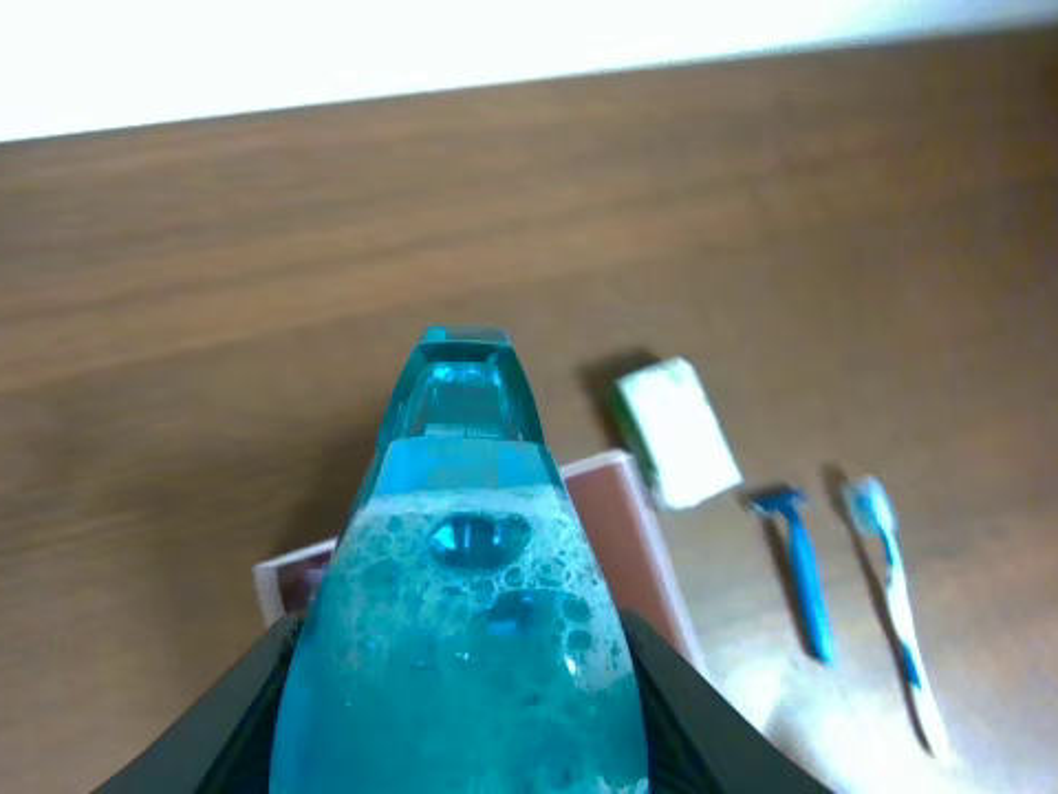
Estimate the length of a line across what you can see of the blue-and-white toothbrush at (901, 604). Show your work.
Actual span ≈ 19.5 cm
Edge pixels: (860, 479), (948, 749)
Span in pixels = √((948 − 860)² + (749 − 479)²) = 284 px
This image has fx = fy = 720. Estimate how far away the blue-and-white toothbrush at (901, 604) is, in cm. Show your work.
Depth = focal length × actual span ÷ span in pixels = 720 × 19.5 ÷ 284 = 49.4 cm
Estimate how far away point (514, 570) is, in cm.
7.4
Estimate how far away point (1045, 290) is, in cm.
61.0
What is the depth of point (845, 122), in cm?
59.2
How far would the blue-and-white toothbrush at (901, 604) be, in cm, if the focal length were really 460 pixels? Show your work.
Depth = focal length × actual span ÷ span in pixels = 460 × 19.5 ÷ 284 = 31.6 cm
